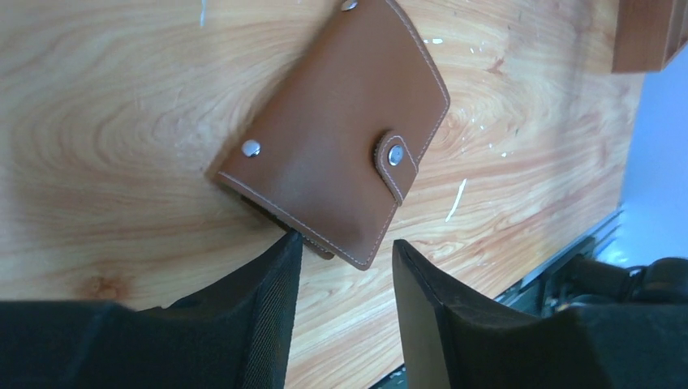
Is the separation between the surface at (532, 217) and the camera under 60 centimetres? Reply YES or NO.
YES
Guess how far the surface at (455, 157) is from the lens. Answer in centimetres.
I'd say 23.7 centimetres.
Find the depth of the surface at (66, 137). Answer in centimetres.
Maybe 9.9 centimetres.
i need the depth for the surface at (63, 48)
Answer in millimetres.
95 millimetres.
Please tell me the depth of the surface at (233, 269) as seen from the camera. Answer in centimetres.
It's roughly 14.3 centimetres from the lens.
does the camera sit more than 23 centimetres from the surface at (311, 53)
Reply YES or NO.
NO
